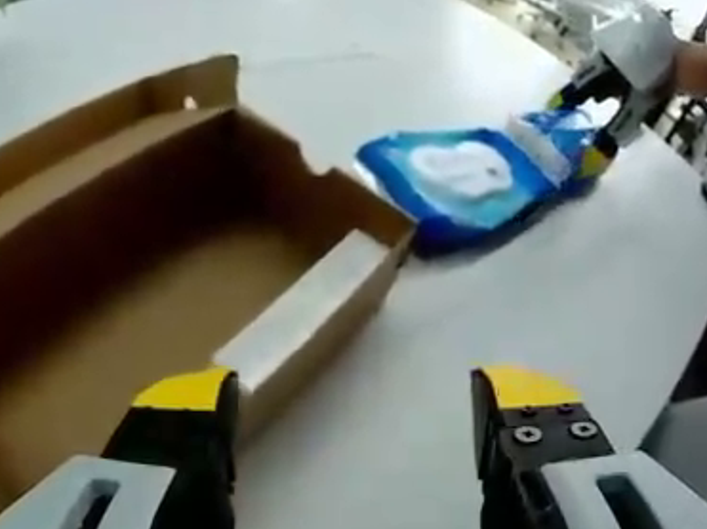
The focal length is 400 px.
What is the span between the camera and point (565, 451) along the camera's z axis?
0.07 m

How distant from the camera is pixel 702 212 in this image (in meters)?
0.45

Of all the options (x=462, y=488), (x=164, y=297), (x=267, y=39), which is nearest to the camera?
(x=462, y=488)

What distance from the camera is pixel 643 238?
0.38 metres

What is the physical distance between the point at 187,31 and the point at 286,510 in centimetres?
61.5

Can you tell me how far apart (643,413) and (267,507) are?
28.6 centimetres

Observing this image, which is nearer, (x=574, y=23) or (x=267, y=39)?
(x=267, y=39)

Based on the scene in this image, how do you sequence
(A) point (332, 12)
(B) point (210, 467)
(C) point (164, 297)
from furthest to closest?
(A) point (332, 12) → (C) point (164, 297) → (B) point (210, 467)

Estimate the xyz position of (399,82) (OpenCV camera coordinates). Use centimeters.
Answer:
(6.1, -23.9, 49.2)

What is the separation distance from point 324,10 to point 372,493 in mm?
729

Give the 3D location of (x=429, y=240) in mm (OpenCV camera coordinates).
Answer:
(59, -18, 310)

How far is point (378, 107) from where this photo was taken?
44.4 centimetres

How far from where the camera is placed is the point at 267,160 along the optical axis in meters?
0.26

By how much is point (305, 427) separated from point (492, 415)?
0.16 m

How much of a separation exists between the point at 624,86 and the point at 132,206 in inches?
18.49

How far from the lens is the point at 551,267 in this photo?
335 mm

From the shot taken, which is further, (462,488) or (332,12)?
(332,12)

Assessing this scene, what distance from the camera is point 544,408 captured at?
8.9 centimetres

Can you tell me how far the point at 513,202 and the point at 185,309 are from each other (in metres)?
0.28

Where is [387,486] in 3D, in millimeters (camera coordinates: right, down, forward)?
(19, 133, 214)

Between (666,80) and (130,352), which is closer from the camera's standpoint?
(130,352)

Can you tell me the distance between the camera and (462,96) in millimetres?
498

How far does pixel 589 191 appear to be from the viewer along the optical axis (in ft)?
1.37
